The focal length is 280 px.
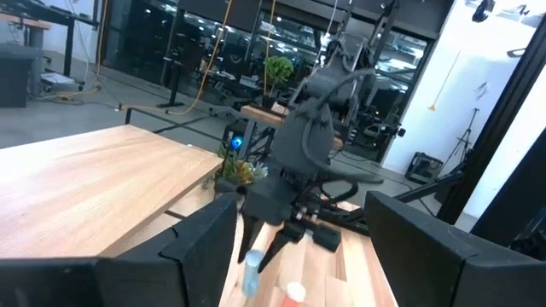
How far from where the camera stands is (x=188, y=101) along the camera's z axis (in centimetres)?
408.1

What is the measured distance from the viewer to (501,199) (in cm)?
261.7

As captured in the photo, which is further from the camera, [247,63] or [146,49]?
[146,49]

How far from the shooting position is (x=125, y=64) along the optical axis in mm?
4172

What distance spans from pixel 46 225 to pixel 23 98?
337.5 centimetres

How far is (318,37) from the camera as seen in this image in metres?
3.879

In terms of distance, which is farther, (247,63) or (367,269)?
(247,63)

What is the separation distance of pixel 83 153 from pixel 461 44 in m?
4.861

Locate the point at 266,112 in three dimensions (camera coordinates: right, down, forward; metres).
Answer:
(-0.071, -0.341, 2.132)

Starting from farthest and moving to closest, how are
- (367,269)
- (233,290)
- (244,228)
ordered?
(367,269), (233,290), (244,228)

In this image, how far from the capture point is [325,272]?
1.731ft

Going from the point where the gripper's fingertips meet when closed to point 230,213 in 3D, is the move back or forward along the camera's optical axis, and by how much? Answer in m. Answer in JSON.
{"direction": "back", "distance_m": 0.017}

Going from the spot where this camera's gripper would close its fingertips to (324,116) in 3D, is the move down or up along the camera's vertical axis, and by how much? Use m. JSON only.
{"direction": "up", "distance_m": 0.063}

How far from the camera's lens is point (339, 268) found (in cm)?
55.3

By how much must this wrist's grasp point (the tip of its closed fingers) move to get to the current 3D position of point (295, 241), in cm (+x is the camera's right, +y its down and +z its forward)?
(1.6, 9.4, 25.6)

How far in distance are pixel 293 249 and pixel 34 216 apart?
43.7 cm

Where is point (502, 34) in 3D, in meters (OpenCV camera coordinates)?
(3.151, -1.694, 3.795)

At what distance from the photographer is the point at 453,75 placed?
158.29 inches

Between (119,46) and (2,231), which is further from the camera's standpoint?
(119,46)

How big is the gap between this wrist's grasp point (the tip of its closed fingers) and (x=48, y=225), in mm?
236

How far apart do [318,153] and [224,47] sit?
3.762m

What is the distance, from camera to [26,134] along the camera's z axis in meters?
2.185

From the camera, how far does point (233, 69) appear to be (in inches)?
147.55

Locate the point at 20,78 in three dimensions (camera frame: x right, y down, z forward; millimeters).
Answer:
(-2414, -744, 2592)

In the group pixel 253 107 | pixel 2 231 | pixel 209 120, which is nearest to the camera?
pixel 2 231

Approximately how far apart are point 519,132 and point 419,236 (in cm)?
427.4

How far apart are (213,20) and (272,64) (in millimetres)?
1909
